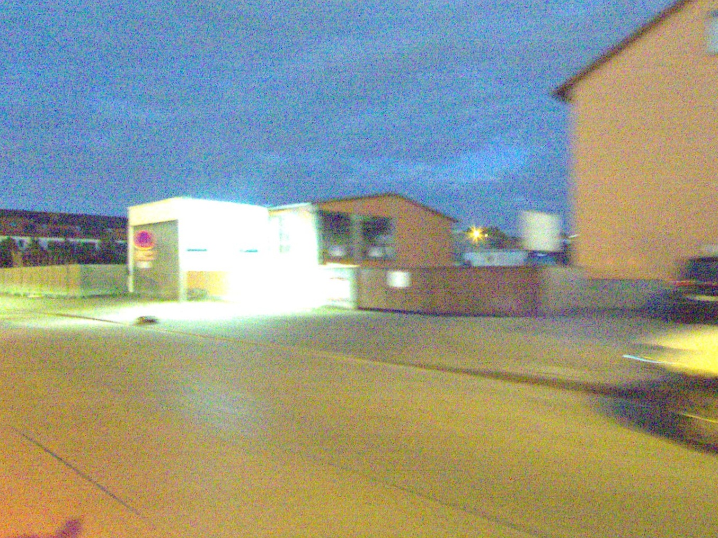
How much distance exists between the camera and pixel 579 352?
8775 millimetres

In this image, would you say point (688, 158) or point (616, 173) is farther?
point (616, 173)

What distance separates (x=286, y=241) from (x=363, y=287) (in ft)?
32.7

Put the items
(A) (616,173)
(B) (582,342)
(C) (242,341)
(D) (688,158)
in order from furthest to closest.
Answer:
(A) (616,173)
(D) (688,158)
(C) (242,341)
(B) (582,342)

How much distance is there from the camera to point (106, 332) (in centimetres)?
1456

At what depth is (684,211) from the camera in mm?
16010

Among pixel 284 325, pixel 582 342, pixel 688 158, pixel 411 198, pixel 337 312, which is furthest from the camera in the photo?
pixel 411 198

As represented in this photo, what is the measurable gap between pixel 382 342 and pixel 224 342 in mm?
3739

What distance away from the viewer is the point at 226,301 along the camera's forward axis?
88.5ft

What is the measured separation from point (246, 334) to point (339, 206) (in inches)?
423

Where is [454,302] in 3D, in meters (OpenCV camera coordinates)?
(3.16, 1.07, 17.25)

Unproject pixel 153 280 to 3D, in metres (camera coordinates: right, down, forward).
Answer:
(-12.39, 0.68, 32.72)

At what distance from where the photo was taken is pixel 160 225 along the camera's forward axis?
32.2 meters

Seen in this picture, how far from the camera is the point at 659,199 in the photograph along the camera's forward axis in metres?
16.5

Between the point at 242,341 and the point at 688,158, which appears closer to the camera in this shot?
the point at 242,341

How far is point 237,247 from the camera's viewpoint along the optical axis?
2249 centimetres

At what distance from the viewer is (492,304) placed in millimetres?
16335

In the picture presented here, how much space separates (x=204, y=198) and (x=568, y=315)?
13952mm

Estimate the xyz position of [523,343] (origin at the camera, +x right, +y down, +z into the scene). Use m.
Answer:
(3.13, 1.37, 9.88)

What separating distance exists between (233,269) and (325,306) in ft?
13.6

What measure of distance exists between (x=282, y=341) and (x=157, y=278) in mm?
22735

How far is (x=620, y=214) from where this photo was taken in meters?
17.3

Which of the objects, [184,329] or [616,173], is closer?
[184,329]
